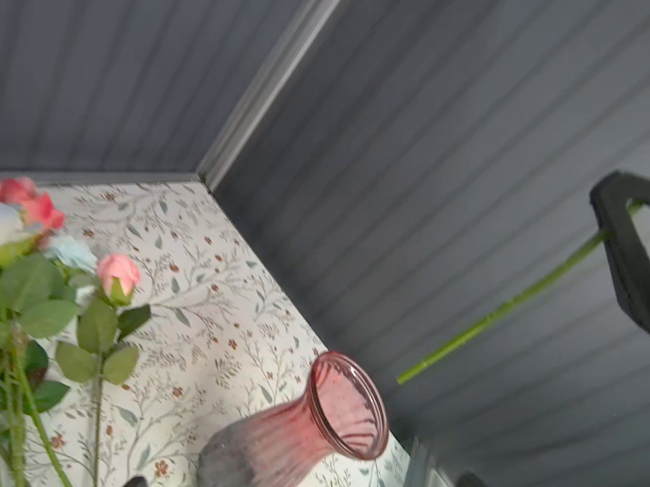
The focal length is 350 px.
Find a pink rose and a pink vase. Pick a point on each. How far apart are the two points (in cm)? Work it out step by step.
Pink rose: pixel (115, 270), depth: about 44.0 cm
Pink vase: pixel (257, 457), depth: about 34.7 cm
Offset across the image: about 26.1 cm
Depth offset = 44.0 - 34.7 = 9.3 cm
Distance = sqrt(offset across the image^2 + depth offset^2) = sqrt(26.1^2 + 9.3^2) = 27.7 cm
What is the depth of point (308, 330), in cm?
72.6
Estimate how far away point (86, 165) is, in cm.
58.0
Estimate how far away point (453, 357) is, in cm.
69.1
